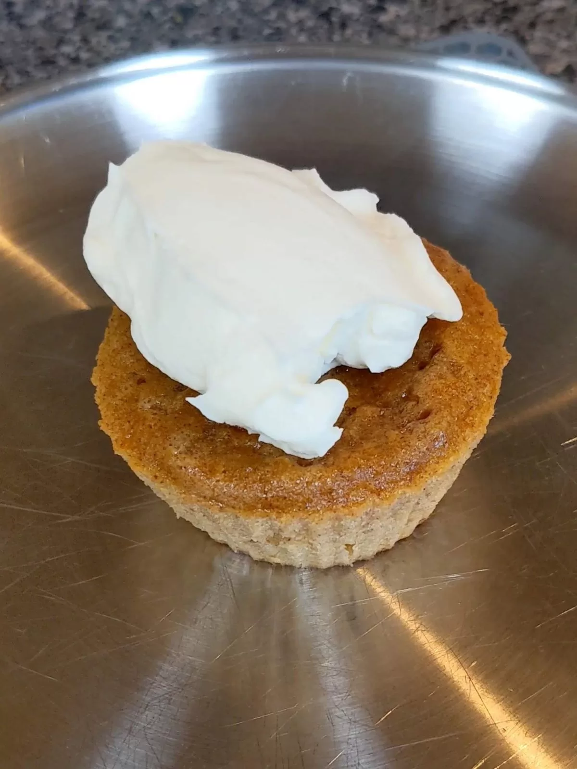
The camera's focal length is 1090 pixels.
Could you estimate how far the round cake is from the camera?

19.0 cm

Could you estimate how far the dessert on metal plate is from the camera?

18.1 cm

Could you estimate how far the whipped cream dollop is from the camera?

18.5 cm

